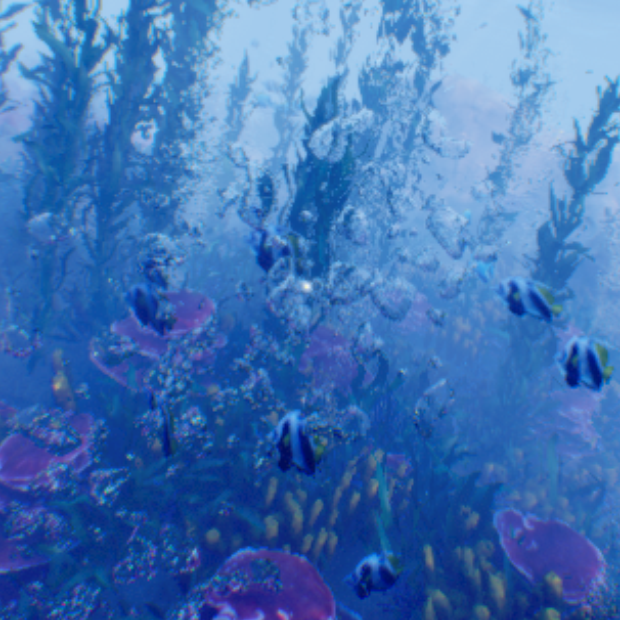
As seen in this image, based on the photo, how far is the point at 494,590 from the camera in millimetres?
6186

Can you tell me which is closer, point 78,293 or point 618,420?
point 78,293

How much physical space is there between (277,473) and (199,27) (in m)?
6.63

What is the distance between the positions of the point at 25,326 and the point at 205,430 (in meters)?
3.00

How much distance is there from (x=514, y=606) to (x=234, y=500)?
2992 mm

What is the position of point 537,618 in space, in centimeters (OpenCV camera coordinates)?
(182, 235, 553)

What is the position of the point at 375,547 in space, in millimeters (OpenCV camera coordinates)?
(734, 2344, 7312)

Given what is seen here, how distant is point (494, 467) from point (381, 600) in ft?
12.7

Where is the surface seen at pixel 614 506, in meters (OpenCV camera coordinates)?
(5.33, 3.30, 11.65)

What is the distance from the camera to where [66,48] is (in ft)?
25.3

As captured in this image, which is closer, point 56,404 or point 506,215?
point 56,404

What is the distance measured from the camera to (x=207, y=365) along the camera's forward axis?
353 inches

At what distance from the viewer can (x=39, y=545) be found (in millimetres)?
6904

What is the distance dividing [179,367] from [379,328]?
18.1 feet

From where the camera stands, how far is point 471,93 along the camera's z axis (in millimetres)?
23595

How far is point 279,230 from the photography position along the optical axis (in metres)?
6.59

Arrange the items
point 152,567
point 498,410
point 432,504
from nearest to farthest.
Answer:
point 152,567 < point 432,504 < point 498,410

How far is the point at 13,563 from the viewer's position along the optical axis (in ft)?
22.0

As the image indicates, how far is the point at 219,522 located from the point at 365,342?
17.5 feet

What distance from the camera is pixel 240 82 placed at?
47.1ft

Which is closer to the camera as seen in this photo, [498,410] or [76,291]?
[76,291]

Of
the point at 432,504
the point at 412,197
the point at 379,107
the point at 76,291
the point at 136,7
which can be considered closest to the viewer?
the point at 432,504

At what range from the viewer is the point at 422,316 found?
14174mm
